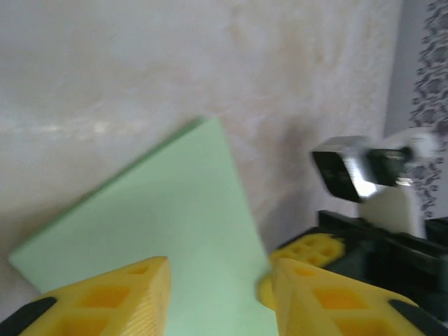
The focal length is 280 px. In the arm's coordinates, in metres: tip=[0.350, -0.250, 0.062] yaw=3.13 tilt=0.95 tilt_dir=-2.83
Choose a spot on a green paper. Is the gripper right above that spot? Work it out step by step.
Green paper: pixel (176, 206)
Going straight down, the gripper lands at: (137, 235)
Gap right in the picture ≈ 0.023 m
Gap up in the picture ≈ 0.008 m
Picture right, in the arm's axes = (cos(yaw), sin(yaw)) = (cos(3.13), sin(3.13)) = (-1.000, 0.012)
Picture up, in the arm's axes = (-sin(yaw), cos(yaw)) = (-0.012, -1.000)
Move = gap right × picture right + gap up × picture up = 0.023 × (-1.000, 0.012) + 0.008 × (-0.012, -1.000) = (-0.023, -0.008) m
Target = tip + move = (0.350, -0.250) + (-0.023, -0.008) = (0.327, -0.258) m
Length of the move = √((-0.023)² + (-0.008)²) = 0.024 m
Lined up (within 0.02 m)? 0.024 ≥ 0.02, so no
